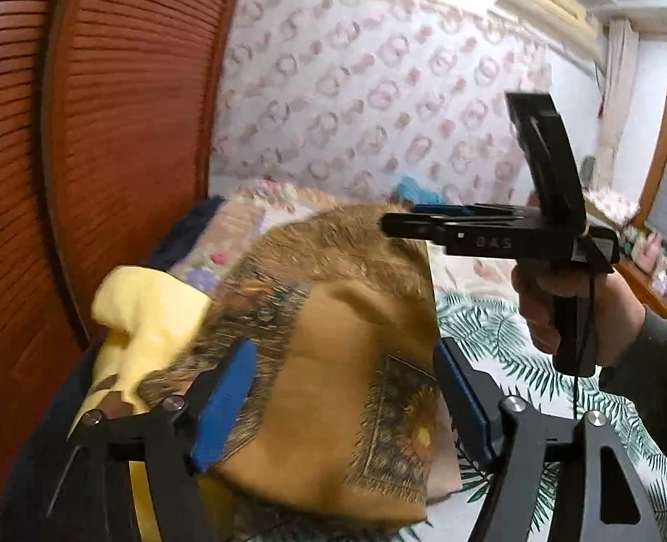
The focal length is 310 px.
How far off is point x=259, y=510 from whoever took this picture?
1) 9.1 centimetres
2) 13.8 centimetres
2) 13.8 centimetres
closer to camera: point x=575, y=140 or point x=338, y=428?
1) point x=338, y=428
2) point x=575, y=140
1) point x=338, y=428
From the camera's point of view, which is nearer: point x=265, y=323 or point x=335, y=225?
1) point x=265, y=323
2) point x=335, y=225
1) point x=265, y=323
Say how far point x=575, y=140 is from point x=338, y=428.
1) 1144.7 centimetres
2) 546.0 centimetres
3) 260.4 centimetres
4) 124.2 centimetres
3) 260.4 centimetres
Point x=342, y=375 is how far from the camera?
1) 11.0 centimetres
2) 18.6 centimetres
2) 18.6 centimetres
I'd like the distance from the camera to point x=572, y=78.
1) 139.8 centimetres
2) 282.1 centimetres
1) 139.8 centimetres
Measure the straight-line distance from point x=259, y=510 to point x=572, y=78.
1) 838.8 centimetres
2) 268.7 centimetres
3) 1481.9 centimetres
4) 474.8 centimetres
2) 268.7 centimetres
